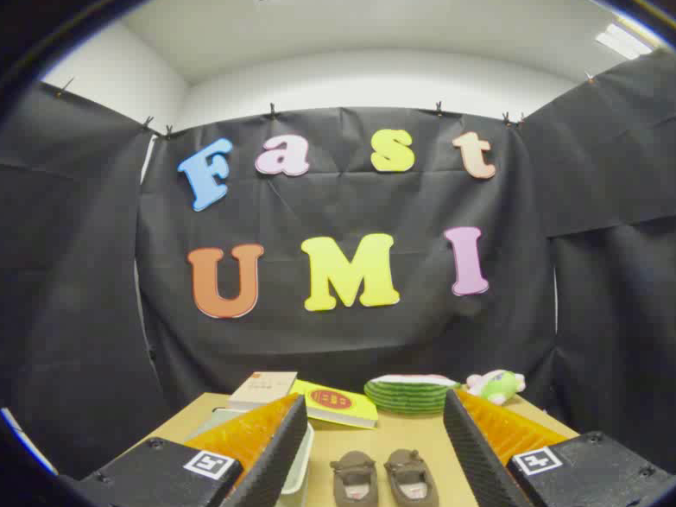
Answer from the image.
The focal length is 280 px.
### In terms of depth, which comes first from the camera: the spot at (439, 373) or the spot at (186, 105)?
I'd say the spot at (439, 373).

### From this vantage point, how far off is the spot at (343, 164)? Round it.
Looks like 123 centimeters.

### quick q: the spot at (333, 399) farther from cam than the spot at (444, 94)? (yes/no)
no

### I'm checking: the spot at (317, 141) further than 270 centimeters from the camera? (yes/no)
no

